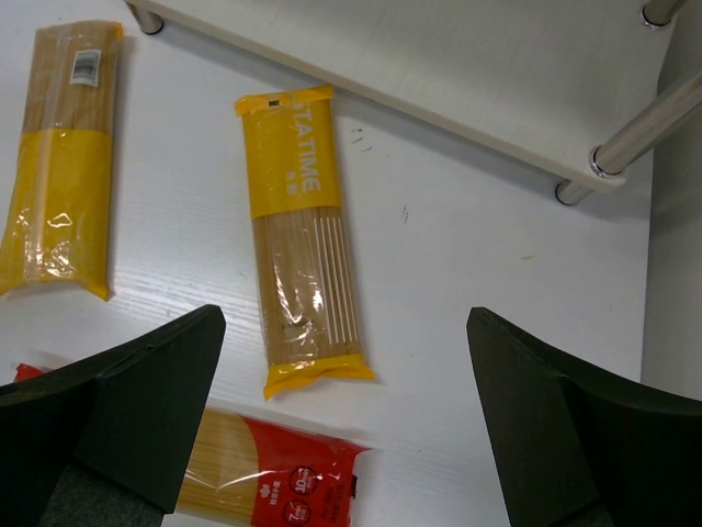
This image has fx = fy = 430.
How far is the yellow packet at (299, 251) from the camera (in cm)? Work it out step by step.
Real size ≈ 26.3 cm
Opposite edges: (276, 93), (319, 379)
Apparent size = sqrt((319 - 276)^2 + (379 - 93)^2) = 289 px
Depth = focal length * real size / apparent size = 430 * 26.3 / 289 = 39.1 cm
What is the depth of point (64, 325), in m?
0.37
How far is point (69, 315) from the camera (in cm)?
37.6
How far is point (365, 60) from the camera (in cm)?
36.8
